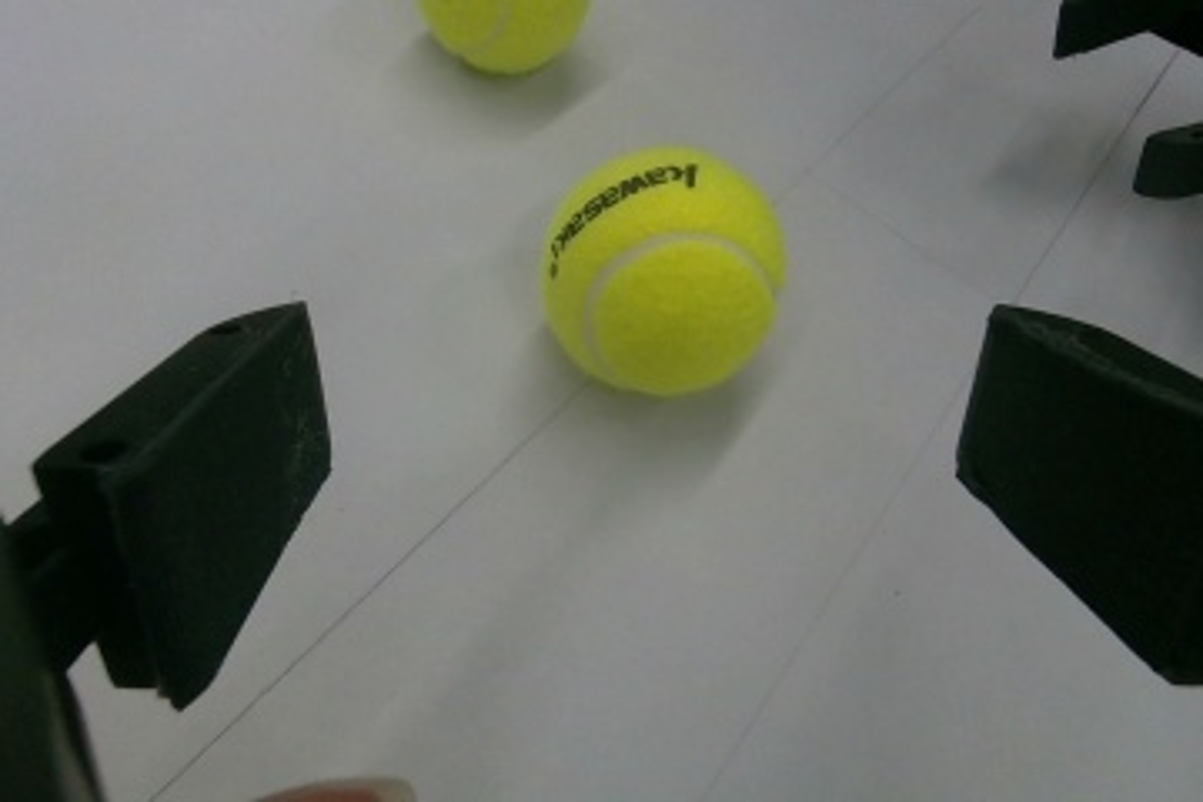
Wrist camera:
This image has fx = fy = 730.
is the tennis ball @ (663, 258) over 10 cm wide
no

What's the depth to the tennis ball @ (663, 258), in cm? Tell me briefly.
The tennis ball @ (663, 258) sits about 17.2 cm away.

